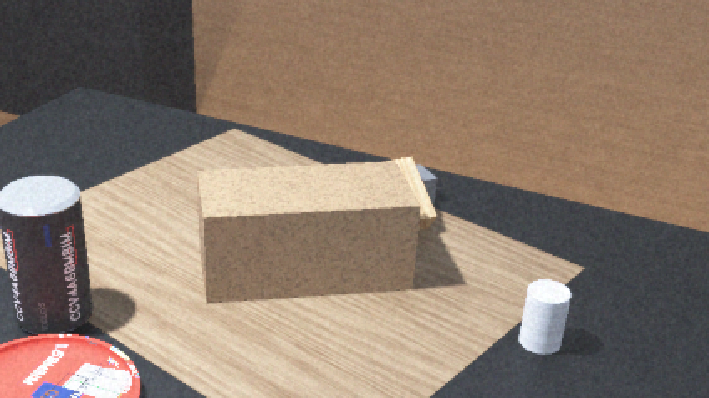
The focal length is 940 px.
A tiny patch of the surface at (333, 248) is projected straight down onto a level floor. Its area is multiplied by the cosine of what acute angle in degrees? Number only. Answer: 90
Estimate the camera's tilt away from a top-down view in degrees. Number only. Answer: 62
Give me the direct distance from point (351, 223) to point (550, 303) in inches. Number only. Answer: 7.1
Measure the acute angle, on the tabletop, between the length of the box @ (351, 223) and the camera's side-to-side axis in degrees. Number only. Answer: 12
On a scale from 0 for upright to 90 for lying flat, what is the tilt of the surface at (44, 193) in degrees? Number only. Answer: 90
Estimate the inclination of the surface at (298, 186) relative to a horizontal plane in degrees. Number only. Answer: 0
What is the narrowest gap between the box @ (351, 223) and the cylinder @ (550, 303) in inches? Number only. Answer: 4.3
